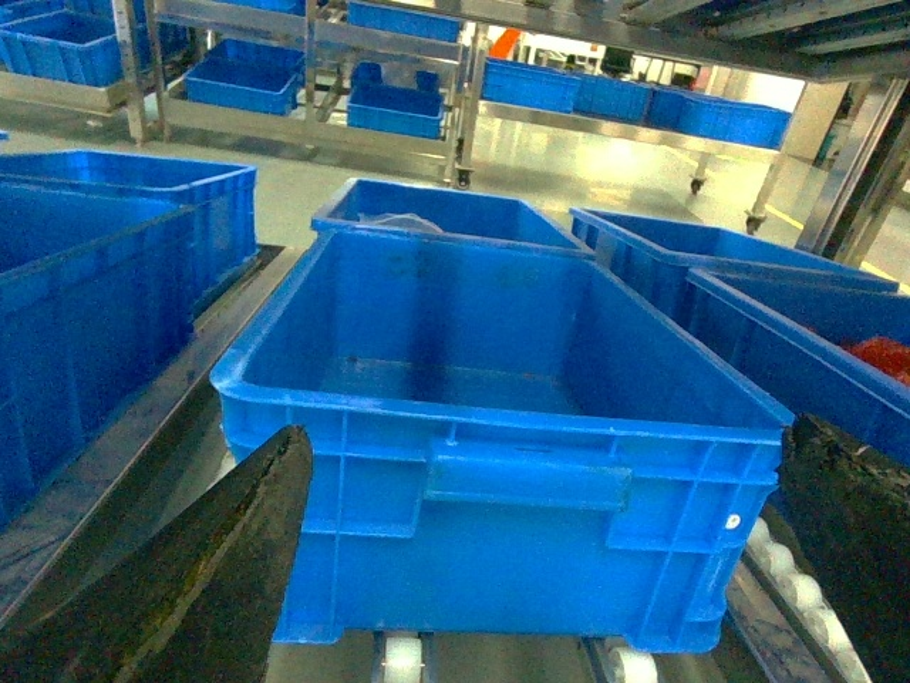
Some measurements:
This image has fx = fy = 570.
the blue crate near (538, 458) side relative to gripper (left/right)	Right.
end effector to the blue crate near (538, 458) axial	138 millimeters.
